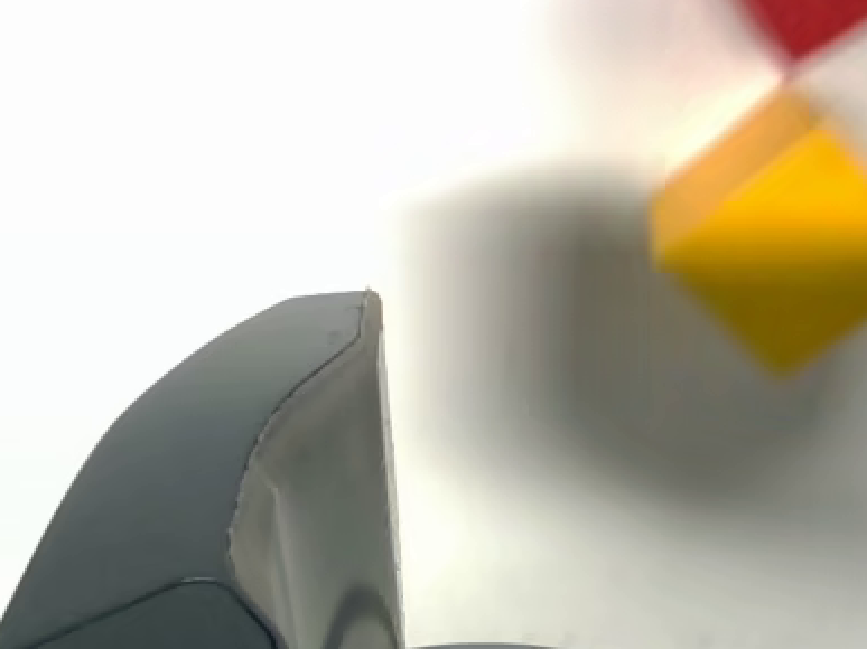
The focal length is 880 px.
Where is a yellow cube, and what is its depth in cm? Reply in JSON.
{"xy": [789, 240], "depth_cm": 17.2}
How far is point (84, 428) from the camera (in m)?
0.294
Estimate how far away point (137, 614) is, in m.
0.072
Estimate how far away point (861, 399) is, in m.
0.228
